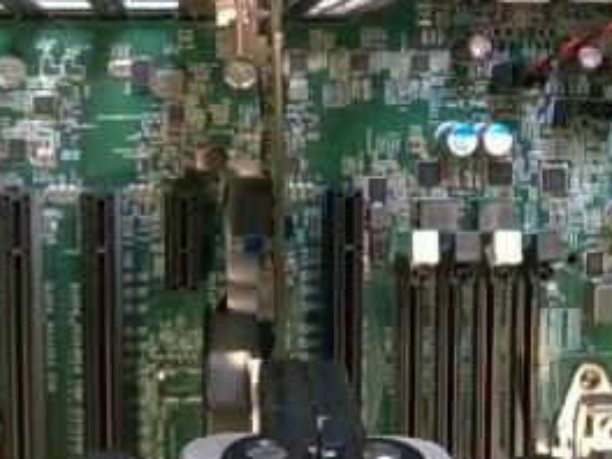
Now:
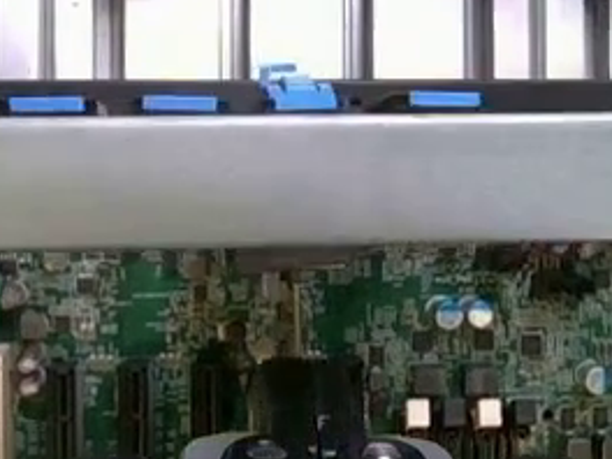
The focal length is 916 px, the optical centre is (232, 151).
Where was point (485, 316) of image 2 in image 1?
[503, 142]
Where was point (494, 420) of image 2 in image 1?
[513, 256]
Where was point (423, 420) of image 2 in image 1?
[431, 256]
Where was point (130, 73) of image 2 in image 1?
out of view
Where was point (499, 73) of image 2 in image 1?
out of view
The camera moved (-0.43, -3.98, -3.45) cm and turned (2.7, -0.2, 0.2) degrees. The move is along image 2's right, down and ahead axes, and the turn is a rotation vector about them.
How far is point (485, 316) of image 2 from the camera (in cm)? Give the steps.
Match in image 1: (503, 142)
Lens distortion: small
With the camera's turn undone = (503, 142) rotated by (-2.7, 0.2, -0.2) degrees = (507, 184)
Parallax in y = 184 - 316 = -132 px
Pixels from centre = 184 - 151 = 33 px
Depth = (focal length * move down - pixels from centre * move ahead) / parallax = (916 * (-3.98) - 33 * (-3.45)) / (-132) = (-3645.68 - (-113.85)) / (-132) = -3531.83 / (-132) = 26.8 cm
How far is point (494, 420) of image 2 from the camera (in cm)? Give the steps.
Match in image 1: (513, 256)
Lens distortion: small
With the camera's turn undone = (513, 256) rotated by (-2.7, 0.2, -0.2) degrees = (519, 299)
Parallax in y = 299 - 420 = -121 px
Pixels from centre = 299 - 151 = 148 px
Depth = (focal length * move down - pixels from centre * move ahead) / parallax = (916 * (-3.98) - 148 * (-3.45)) / (-121) = (-3645.68 - (-510.6)) / (-121) = -3135.08 / (-121) = 25.9 cm
